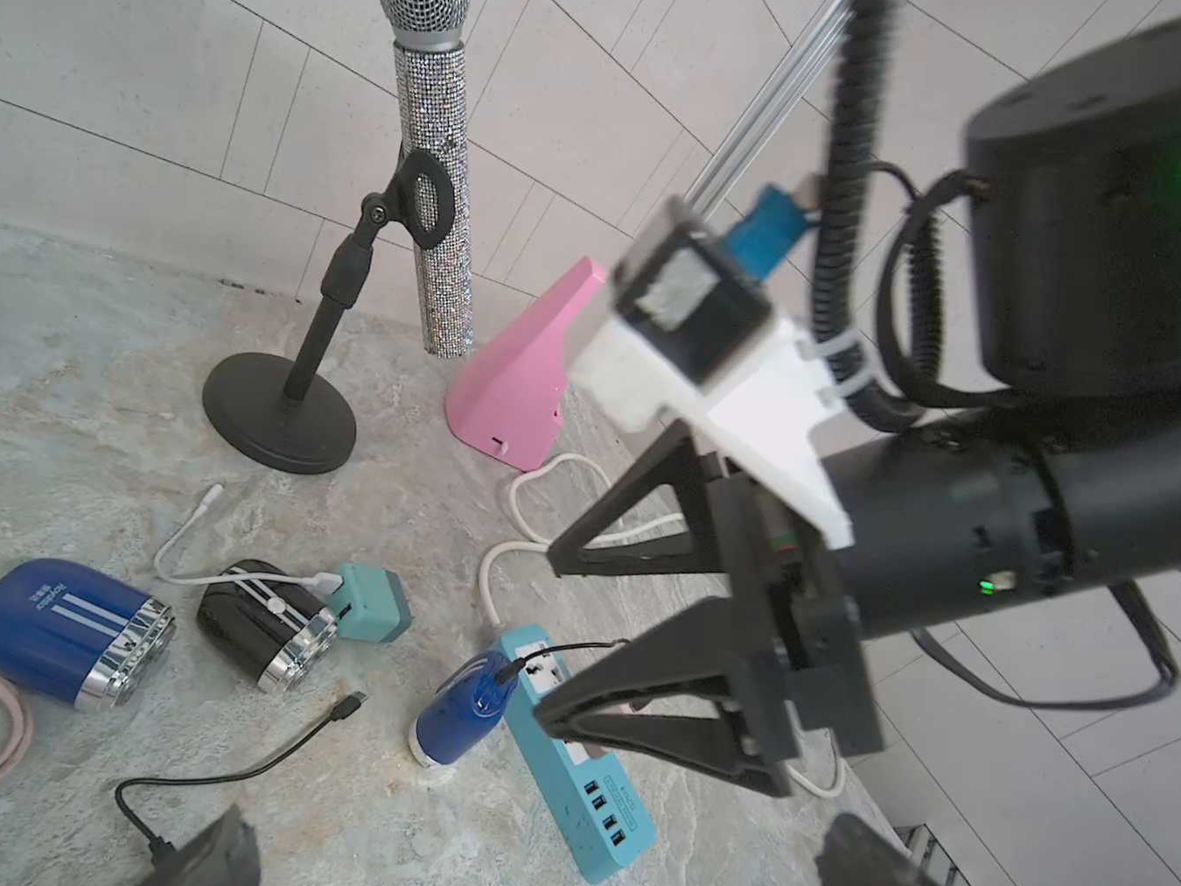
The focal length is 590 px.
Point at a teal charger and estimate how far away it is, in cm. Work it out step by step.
Location: (367, 604)
Edge pixels: (327, 597), (410, 610)
Apparent span = √((410 - 327)² + (610 - 597)²) = 84 px
True span ≈ 5.3 cm
Distance = focal length · true span / apparent span = 590 · 5.3 / 84 = 37.2 cm
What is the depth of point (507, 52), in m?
0.57
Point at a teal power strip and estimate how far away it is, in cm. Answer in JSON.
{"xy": [601, 816], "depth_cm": 38.2}
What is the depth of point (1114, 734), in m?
0.60
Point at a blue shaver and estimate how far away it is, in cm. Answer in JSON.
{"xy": [65, 630], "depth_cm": 26.7}
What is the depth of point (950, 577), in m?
0.16
